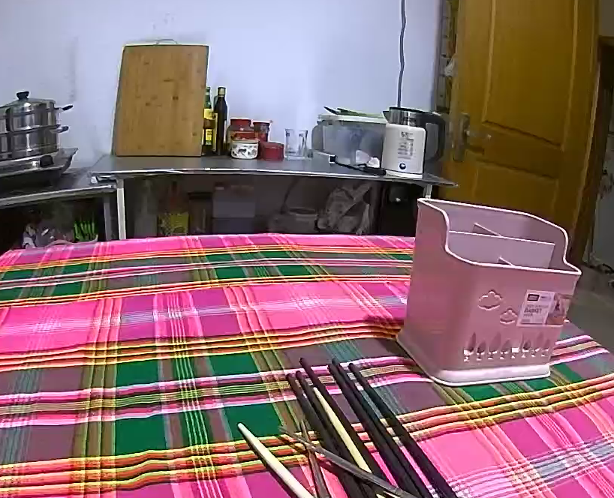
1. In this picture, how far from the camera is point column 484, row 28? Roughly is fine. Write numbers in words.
one hundred fifty-six centimetres
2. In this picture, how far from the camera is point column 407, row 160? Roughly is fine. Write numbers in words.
one hundred fifty-three centimetres
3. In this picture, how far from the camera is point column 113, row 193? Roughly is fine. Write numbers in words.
one hundred twenty-five centimetres
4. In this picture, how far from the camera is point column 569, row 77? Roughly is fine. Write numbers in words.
one hundred seventy-six centimetres
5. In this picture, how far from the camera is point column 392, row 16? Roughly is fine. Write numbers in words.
one hundred eighty-two centimetres
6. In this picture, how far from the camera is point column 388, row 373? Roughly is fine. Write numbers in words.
thirty-eight centimetres
